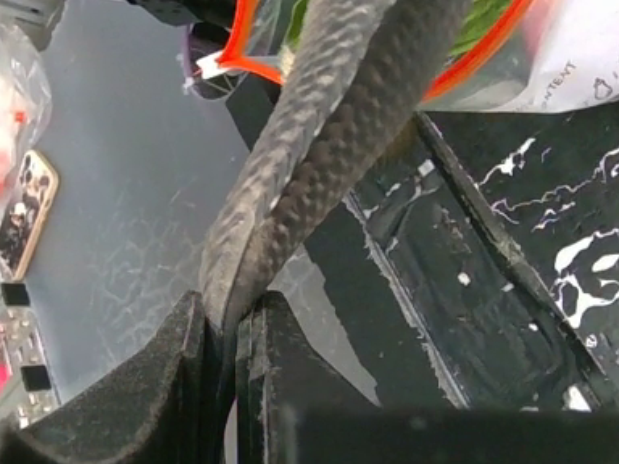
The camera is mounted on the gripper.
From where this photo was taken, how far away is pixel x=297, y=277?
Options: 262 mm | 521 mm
521 mm

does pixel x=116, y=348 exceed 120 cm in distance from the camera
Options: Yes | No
No

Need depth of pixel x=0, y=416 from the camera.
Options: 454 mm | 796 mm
796 mm

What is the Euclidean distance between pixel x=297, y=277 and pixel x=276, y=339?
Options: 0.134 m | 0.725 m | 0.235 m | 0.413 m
0.413 m

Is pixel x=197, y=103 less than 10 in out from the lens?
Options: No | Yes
No

